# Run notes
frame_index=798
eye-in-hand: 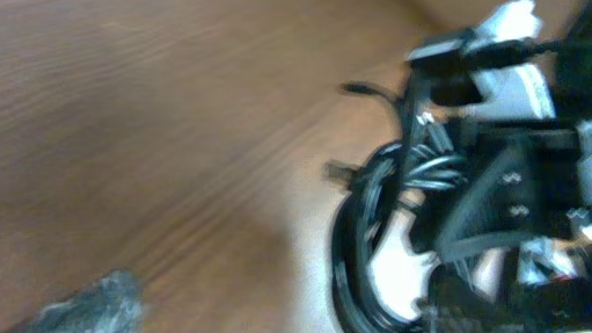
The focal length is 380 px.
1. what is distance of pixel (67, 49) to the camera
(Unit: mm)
~332 mm
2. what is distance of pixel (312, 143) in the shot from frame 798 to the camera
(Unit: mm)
~439 mm
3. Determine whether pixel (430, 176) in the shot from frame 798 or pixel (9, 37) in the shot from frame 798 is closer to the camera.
pixel (430, 176) in the shot from frame 798
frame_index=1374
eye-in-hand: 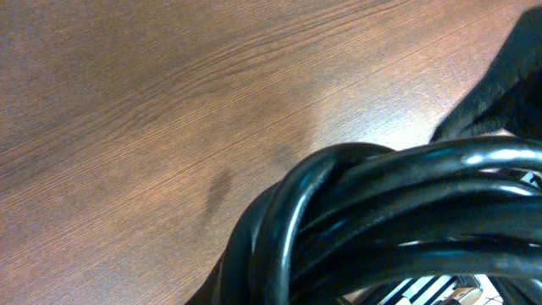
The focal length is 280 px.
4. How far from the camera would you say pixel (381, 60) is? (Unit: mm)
~383 mm
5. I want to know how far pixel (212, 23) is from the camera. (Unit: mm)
~314 mm
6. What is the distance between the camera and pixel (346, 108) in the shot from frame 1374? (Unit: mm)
~362 mm
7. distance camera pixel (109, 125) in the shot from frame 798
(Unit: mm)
~319 mm
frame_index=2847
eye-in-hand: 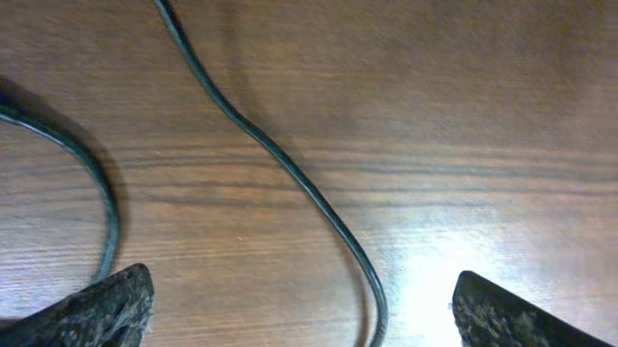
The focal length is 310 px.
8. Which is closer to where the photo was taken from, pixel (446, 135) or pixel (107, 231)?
pixel (107, 231)
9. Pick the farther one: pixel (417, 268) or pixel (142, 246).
pixel (417, 268)
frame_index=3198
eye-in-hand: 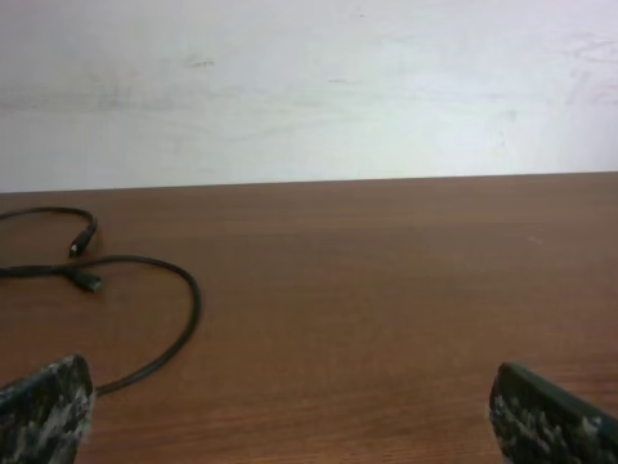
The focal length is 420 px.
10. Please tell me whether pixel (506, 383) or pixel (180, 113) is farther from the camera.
pixel (180, 113)
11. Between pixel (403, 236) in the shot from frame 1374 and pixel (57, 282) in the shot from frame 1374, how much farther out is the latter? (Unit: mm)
~175 mm
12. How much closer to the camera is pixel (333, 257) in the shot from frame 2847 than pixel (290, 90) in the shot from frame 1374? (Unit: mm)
161 mm
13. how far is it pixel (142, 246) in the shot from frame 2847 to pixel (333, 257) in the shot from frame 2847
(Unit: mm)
~100 mm
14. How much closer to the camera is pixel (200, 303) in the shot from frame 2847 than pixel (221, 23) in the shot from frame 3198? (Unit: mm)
349 mm
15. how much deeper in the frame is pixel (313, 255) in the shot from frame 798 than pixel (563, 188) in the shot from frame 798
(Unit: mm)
~154 mm
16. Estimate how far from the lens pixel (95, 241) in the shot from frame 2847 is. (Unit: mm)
~154 mm
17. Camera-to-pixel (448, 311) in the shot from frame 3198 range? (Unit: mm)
~383 mm
